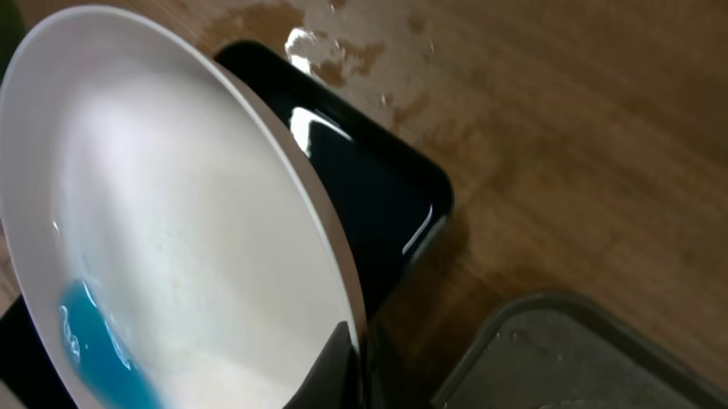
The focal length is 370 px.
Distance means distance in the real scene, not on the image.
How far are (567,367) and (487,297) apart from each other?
0.062 m

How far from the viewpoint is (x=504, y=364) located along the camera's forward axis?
230 millimetres

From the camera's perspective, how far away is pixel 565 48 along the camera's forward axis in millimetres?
261

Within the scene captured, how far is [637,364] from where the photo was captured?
0.728 ft

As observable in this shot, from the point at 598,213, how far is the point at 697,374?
0.108 metres

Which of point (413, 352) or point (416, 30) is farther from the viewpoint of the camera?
point (416, 30)

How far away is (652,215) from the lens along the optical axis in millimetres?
237

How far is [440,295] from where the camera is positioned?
0.243 metres

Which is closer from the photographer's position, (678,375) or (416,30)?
(678,375)

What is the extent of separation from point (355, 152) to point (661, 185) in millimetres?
203

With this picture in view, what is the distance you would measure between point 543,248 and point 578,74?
12.6cm

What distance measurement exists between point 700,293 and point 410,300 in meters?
0.178

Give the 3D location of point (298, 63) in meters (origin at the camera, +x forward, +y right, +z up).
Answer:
(0.282, -0.048, 0.107)

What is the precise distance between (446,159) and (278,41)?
0.160 metres

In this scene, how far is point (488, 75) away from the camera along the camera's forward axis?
0.867 feet

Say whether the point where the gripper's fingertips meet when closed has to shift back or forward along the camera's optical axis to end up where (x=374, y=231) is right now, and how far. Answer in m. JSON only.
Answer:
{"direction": "forward", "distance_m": 0.156}

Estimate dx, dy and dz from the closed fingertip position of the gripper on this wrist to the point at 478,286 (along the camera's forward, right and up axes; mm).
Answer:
(146, 77, -20)

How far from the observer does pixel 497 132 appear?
0.842 feet

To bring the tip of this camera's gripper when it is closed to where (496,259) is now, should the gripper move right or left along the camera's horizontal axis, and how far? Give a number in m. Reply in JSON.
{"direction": "right", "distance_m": 0.090}

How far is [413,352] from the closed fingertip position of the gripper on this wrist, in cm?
16.1

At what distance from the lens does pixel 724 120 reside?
9.52 inches

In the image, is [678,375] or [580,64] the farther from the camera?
[580,64]

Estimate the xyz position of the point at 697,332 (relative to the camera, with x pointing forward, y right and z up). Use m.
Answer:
(0.223, 0.205, -0.079)

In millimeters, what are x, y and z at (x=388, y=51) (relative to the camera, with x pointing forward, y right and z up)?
(276, 21, 113)

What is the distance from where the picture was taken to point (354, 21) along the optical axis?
0.928 ft
